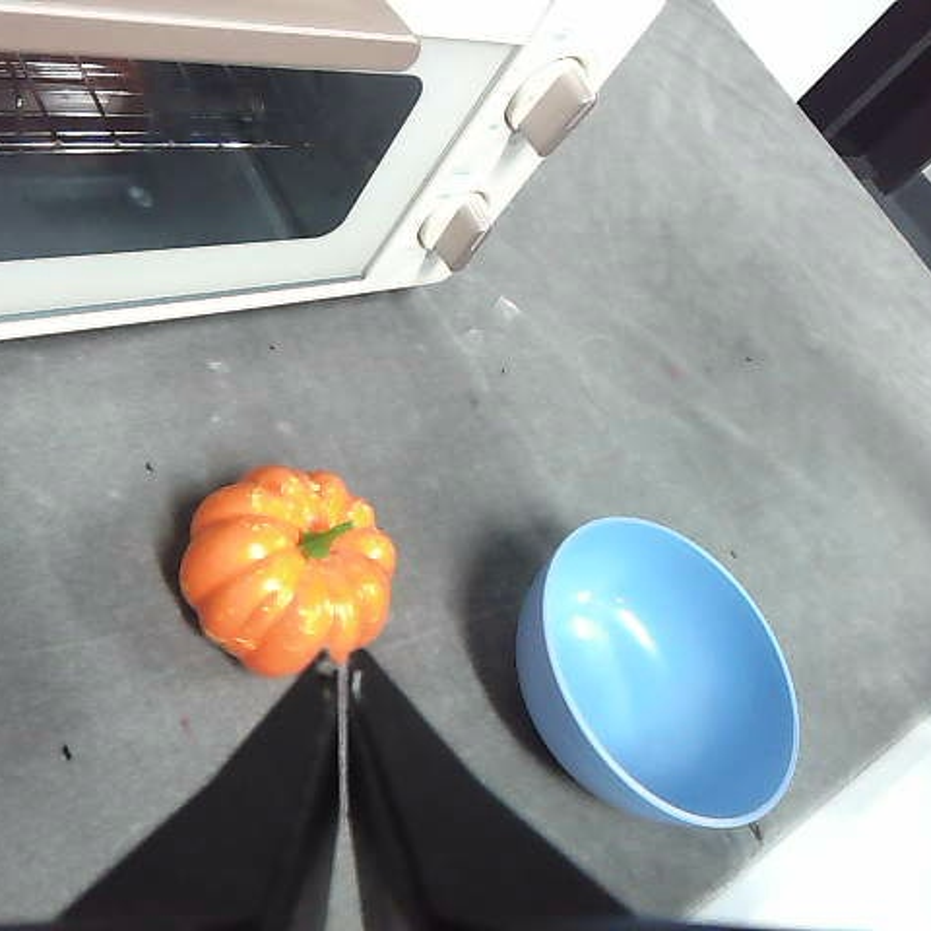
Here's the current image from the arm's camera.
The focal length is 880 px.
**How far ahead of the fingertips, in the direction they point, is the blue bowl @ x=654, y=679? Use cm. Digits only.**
26.3

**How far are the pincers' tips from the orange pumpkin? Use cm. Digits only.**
20.4

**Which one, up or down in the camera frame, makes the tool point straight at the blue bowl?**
down

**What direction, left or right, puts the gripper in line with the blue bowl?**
right

